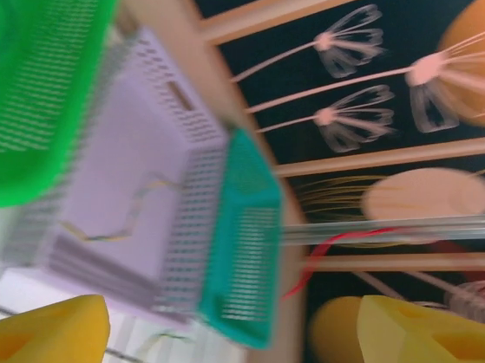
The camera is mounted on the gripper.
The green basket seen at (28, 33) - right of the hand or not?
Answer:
no
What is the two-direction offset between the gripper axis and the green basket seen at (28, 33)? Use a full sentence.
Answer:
The alignment correction needed for the green basket seen at (28, 33) in the gripper frame is 21.3 cm left and 5.8 cm up.
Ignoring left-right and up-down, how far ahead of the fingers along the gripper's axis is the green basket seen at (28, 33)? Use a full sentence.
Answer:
The approach depth from the fingertips to the green basket seen at (28, 33) is about 32.1 cm.
